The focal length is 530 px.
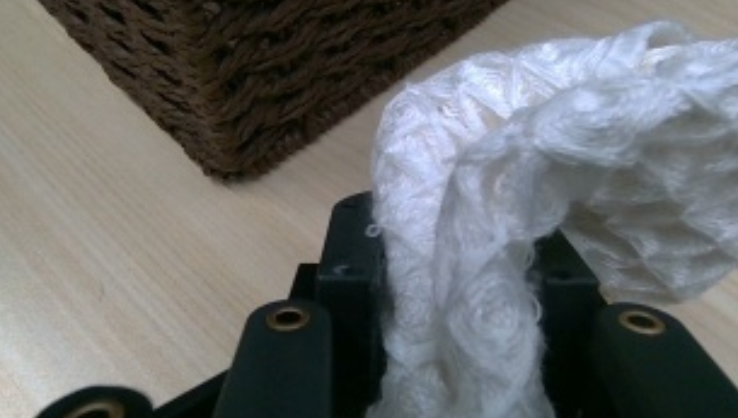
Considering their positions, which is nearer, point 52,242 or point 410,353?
point 410,353

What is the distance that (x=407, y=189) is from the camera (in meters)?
0.090

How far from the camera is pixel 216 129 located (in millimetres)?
149

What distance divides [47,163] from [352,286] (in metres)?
0.141

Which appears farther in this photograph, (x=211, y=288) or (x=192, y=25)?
(x=211, y=288)

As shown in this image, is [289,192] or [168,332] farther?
[289,192]

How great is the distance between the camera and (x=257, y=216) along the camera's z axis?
166 mm

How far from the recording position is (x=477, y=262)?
2.92 inches

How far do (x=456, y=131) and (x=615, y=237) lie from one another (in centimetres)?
3.4

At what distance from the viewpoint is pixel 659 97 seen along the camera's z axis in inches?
2.80

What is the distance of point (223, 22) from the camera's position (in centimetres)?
12.7

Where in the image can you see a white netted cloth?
(608, 148)

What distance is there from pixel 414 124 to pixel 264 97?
7.3cm

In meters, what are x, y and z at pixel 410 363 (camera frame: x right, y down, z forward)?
(0.006, 0.023, 0.080)

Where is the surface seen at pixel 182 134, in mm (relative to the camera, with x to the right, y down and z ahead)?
(-60, -24, 170)

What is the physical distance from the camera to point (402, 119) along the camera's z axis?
0.096 m

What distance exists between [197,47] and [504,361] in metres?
0.101

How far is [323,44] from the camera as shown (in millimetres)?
159
